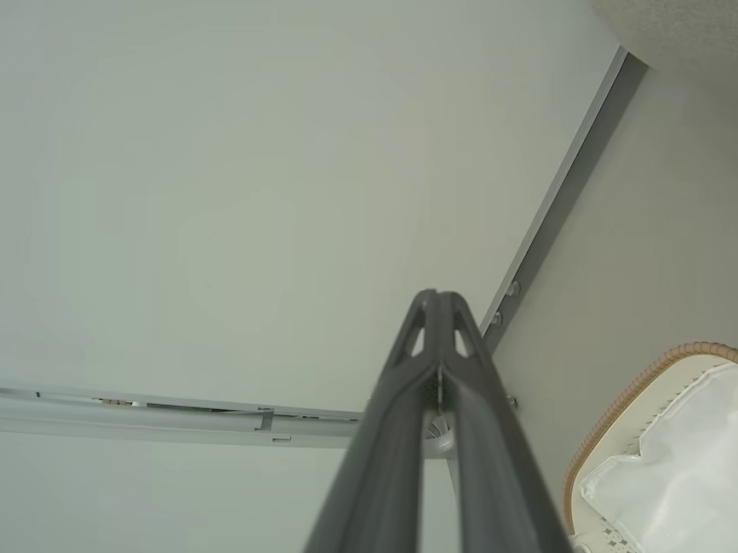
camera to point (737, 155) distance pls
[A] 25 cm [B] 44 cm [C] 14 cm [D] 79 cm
B
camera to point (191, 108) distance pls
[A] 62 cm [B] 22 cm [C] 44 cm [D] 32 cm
A
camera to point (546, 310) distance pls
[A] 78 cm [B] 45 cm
A
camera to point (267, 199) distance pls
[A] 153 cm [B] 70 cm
B
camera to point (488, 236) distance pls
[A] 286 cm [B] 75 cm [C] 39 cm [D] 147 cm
B
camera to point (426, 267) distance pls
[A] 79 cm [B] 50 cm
A
